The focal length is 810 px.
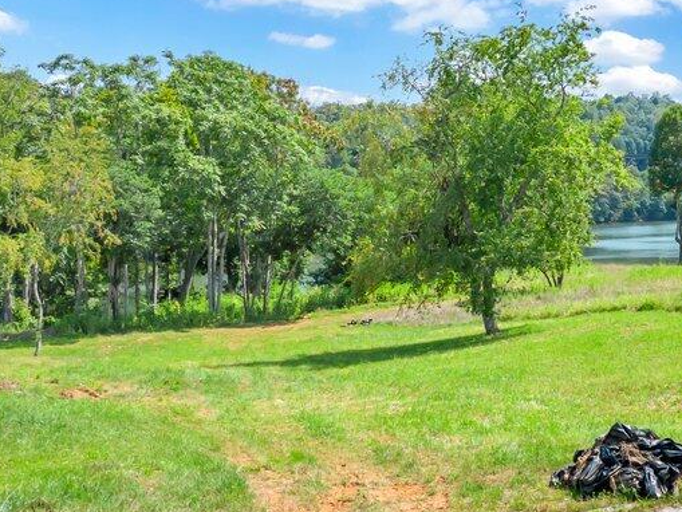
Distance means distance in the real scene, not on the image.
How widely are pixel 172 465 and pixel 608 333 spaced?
1689cm

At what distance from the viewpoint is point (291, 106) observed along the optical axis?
5349cm

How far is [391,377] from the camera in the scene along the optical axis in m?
21.6

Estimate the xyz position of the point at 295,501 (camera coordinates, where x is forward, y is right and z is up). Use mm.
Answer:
(10744, -480, -3011)

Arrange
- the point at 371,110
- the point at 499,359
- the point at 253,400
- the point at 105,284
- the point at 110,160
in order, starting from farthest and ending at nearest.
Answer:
the point at 105,284 → the point at 110,160 → the point at 371,110 → the point at 499,359 → the point at 253,400

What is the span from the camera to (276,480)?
38.8ft

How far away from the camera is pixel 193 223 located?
46155 mm

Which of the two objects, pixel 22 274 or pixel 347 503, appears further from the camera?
pixel 22 274

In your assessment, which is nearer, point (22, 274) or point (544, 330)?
point (544, 330)

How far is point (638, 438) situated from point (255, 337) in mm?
27964

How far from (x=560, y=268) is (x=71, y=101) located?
30.0 m

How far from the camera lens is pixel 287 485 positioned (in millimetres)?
11508

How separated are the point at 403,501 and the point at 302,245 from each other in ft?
128

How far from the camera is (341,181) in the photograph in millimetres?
46785

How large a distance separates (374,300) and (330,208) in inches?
241

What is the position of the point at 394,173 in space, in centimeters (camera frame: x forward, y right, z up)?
(2996, 204, 305)

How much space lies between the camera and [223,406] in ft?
60.1

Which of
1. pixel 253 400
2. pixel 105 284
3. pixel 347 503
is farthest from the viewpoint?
pixel 105 284

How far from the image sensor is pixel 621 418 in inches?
563

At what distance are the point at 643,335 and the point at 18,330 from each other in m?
29.4

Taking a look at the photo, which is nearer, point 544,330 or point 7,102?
point 544,330

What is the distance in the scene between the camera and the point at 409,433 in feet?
46.0

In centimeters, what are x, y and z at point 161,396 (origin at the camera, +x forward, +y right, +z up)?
(2008, -390, -310)
